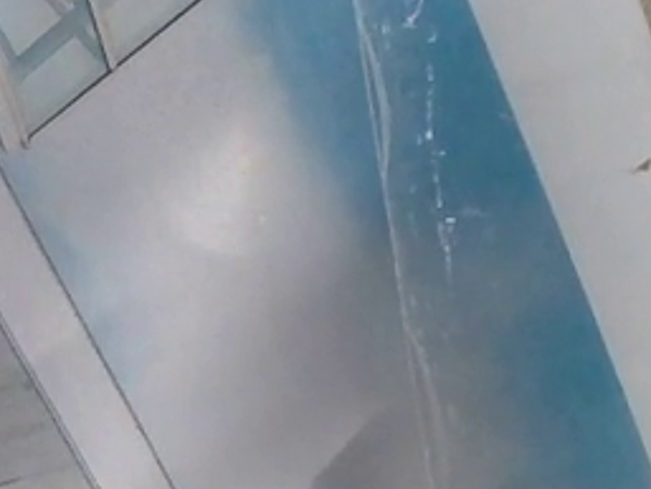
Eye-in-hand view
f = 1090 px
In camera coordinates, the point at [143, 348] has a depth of 6 in.
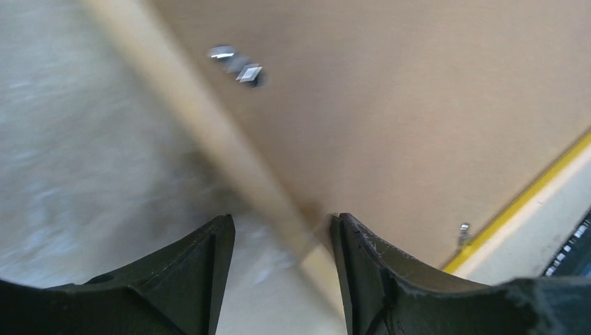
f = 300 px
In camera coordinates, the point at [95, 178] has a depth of 5 in.
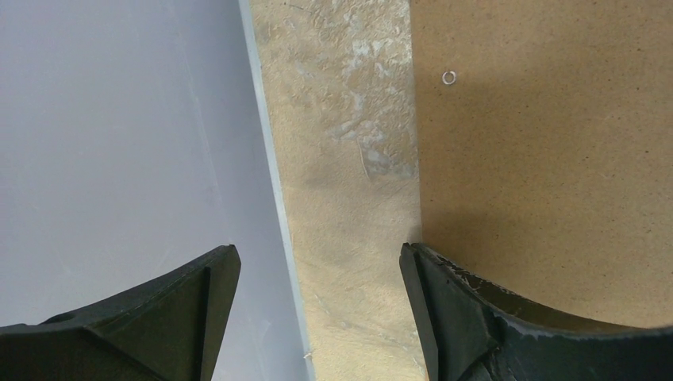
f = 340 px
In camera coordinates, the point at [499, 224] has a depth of 5 in.
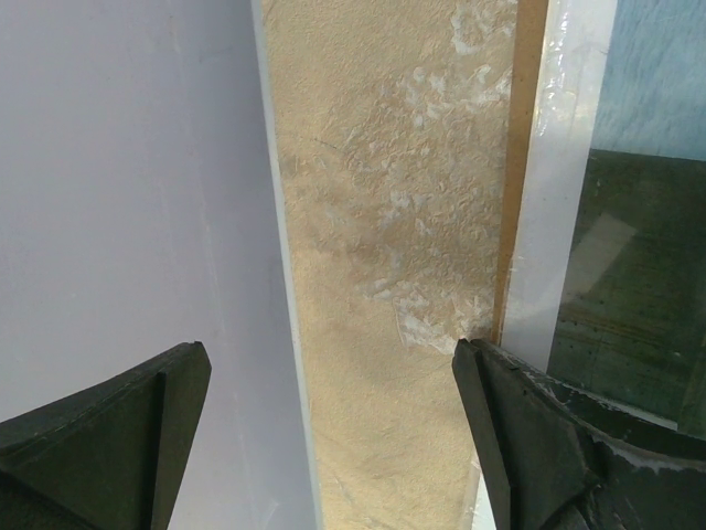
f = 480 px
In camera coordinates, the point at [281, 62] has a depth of 6 in.
